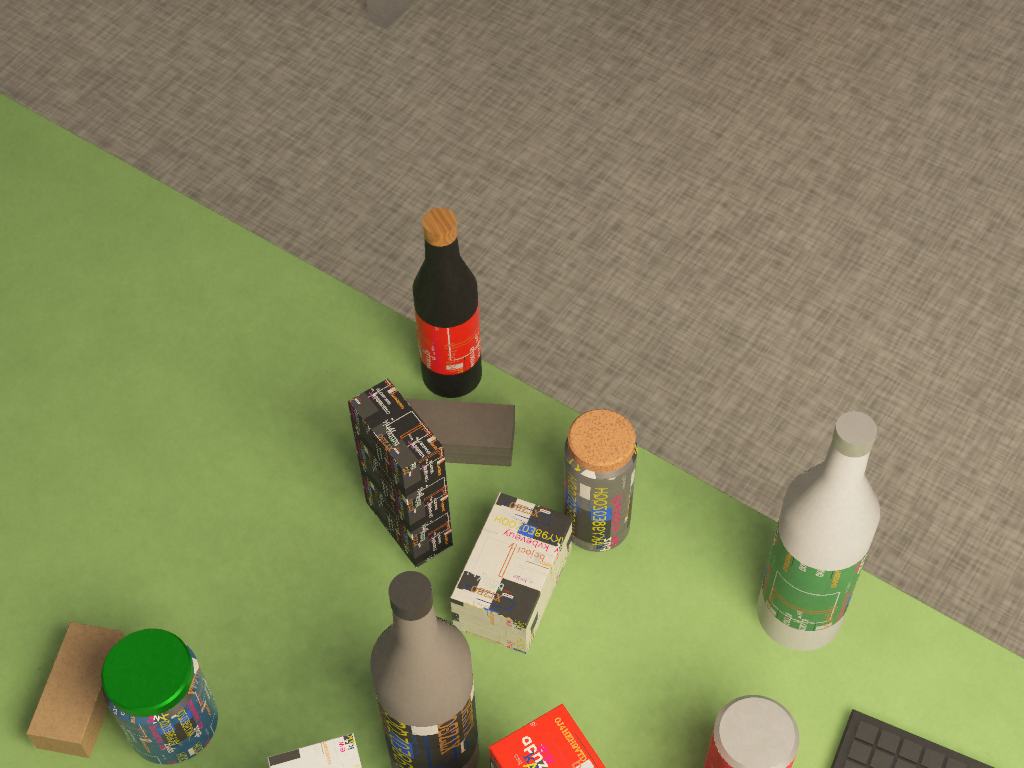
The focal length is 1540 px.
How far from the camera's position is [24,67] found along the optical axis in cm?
290.0

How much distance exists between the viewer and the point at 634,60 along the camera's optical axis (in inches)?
113.61

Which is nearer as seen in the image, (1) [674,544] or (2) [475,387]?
(1) [674,544]

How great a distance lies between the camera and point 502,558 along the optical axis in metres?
1.342

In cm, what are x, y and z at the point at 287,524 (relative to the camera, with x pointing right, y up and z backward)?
(-21.0, -13.1, -143.4)

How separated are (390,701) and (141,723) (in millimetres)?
226

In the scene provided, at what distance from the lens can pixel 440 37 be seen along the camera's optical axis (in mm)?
2929

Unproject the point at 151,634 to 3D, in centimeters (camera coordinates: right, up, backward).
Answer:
(-29.3, -20.3, -124.7)

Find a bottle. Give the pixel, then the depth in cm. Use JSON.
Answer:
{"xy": [424, 682], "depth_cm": 111.8}

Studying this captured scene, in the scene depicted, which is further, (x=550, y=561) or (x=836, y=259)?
(x=836, y=259)

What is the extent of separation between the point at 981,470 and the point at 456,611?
4.207 feet

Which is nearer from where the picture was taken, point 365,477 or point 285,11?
point 365,477

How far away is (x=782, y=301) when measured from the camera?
8.382ft

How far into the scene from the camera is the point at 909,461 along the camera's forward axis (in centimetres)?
237.3

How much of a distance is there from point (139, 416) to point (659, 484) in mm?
512

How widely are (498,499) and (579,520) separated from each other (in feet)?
0.246

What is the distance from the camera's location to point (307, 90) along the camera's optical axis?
9.362 feet

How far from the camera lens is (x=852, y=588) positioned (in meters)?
1.283
